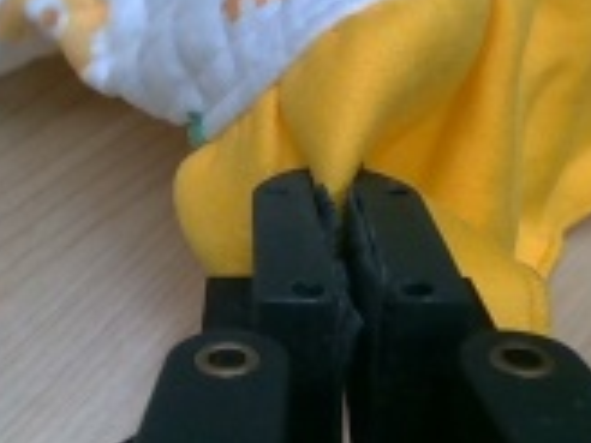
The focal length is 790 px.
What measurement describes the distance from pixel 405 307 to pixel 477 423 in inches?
0.52

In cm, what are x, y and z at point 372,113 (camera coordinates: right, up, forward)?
(1.0, 1.5, 10.8)

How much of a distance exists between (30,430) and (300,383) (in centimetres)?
9.5

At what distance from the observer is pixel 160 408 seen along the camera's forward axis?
6.5 centimetres

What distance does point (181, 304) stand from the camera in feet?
0.56

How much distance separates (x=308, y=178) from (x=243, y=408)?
0.161 ft

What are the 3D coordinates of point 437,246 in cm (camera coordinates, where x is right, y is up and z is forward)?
(1.5, -0.3, 8.7)

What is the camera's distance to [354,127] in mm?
107

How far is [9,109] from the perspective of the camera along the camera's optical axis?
0.606ft

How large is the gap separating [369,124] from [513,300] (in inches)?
1.21

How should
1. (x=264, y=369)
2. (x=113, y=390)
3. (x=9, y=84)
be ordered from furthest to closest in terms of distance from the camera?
(x=9, y=84) → (x=113, y=390) → (x=264, y=369)

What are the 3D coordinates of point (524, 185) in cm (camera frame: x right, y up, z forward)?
(4.9, 0.8, 17.0)

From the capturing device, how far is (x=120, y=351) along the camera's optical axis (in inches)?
6.48

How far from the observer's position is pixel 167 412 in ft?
0.21

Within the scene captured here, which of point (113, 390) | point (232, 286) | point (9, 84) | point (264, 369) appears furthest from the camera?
point (9, 84)

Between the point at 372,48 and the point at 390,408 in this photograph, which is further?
the point at 372,48

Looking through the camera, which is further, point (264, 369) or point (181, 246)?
point (181, 246)

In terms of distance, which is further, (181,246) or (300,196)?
(181,246)

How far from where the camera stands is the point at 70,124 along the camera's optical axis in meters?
0.19

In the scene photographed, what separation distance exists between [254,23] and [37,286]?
7.8 centimetres

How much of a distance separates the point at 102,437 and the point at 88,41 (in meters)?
0.08

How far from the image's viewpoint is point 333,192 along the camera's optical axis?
0.351ft

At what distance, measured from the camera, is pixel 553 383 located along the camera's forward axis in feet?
0.23
